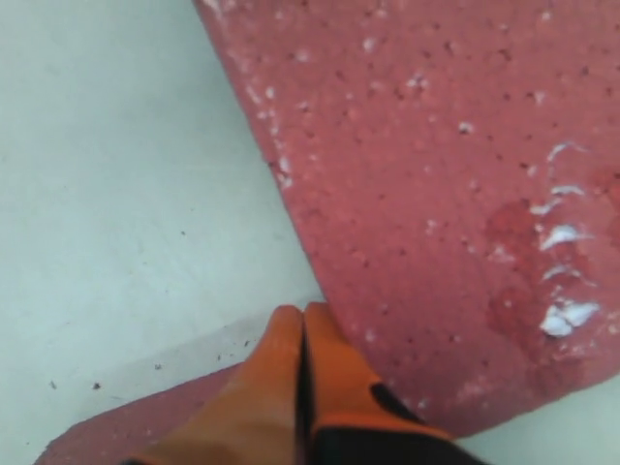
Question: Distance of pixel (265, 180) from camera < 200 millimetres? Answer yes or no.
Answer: yes

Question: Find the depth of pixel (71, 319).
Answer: about 169 millimetres

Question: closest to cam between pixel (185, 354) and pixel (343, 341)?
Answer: pixel (343, 341)

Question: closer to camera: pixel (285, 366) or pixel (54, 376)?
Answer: pixel (285, 366)

